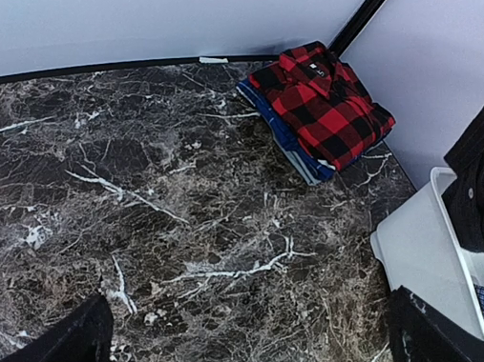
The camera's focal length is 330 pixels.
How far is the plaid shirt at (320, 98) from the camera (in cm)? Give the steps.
Actual size ≈ 22.2 cm
Endpoints: (283, 52), (363, 152)
Apparent size = √((363 − 283)² + (152 − 52)²) = 128 px
Depth = focal length × actual size / apparent size = 330 × 22.2 / 128 = 57.2 cm
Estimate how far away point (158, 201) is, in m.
0.406
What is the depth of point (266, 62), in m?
0.693
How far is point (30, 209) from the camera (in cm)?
32.2
